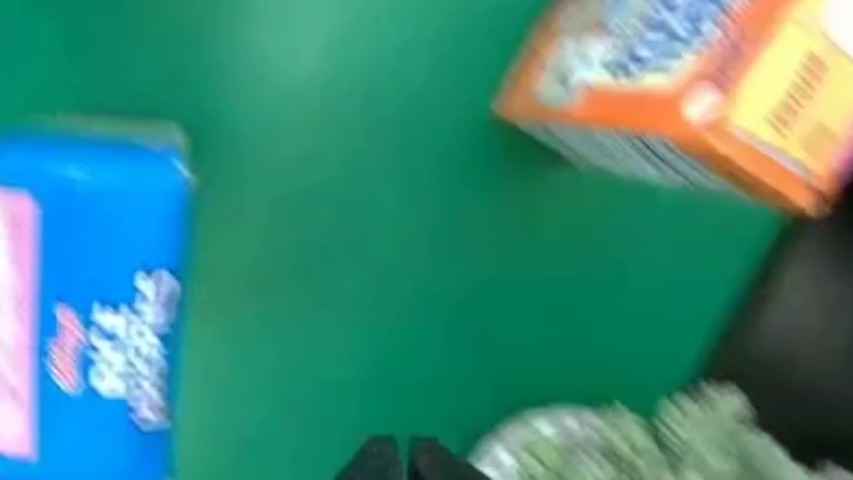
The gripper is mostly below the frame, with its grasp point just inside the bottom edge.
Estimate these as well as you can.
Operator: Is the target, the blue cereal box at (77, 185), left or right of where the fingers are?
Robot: left
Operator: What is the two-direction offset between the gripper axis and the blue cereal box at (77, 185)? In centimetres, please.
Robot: left: 5.8, then up: 3.9
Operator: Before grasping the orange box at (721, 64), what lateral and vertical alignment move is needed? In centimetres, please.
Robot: right: 7.8, then up: 6.1
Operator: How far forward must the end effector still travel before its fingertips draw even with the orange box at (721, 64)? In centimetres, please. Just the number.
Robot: 7.8
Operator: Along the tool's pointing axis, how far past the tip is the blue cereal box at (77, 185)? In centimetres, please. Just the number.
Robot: 3.3
